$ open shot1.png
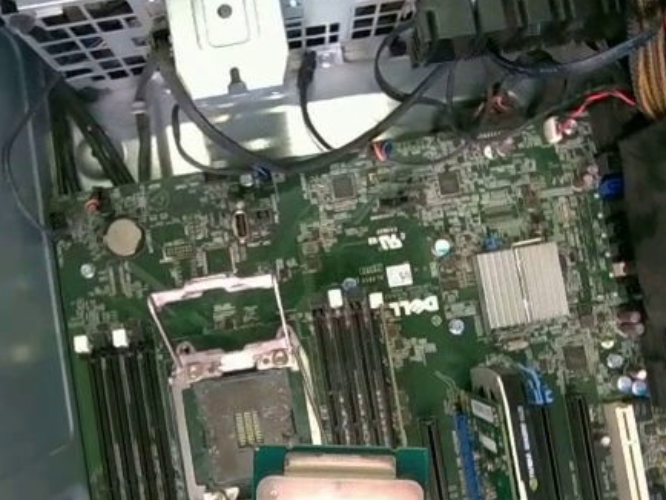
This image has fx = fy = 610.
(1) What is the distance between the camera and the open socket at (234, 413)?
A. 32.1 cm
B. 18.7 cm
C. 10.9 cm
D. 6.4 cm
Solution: A
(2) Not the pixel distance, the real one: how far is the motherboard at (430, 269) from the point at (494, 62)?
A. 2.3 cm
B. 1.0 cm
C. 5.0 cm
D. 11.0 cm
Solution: D
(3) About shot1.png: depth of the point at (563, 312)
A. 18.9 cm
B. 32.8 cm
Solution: B
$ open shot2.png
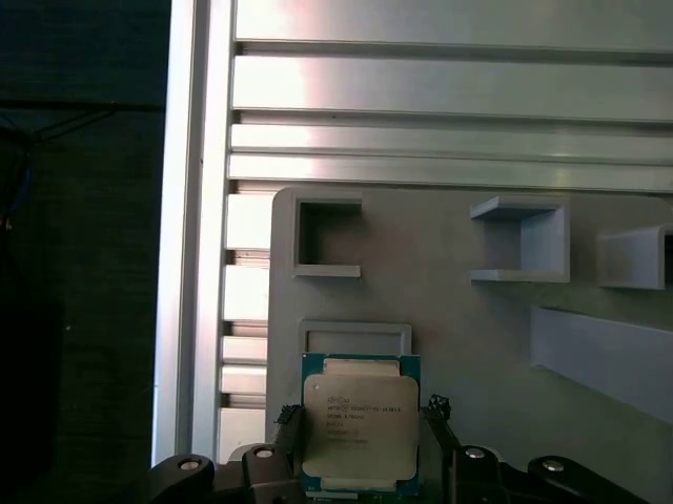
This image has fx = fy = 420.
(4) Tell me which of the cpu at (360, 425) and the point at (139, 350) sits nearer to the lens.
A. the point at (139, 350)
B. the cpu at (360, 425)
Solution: B
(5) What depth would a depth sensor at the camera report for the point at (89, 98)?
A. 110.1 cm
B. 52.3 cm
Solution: A
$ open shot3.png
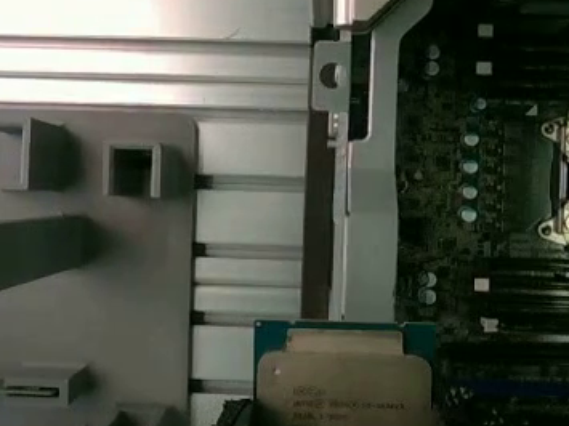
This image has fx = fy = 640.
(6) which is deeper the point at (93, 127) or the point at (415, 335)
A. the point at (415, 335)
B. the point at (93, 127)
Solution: B
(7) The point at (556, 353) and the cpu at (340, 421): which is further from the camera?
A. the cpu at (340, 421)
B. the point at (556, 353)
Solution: B
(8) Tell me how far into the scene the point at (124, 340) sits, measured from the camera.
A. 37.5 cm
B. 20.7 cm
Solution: A
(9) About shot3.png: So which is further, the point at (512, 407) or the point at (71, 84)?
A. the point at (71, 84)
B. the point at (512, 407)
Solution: A
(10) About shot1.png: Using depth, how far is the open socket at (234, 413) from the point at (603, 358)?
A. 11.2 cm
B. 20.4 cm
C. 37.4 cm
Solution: B
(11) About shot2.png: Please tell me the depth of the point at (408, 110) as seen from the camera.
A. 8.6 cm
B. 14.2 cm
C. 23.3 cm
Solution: C
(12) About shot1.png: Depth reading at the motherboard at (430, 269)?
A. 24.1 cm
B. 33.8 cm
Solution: B
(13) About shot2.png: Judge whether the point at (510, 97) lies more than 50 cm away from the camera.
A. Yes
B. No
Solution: B
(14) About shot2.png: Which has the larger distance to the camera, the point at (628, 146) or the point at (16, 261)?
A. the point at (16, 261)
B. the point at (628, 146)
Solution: A
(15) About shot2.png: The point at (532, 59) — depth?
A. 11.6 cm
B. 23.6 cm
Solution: B
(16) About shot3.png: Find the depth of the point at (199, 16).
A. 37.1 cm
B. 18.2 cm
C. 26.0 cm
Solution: A
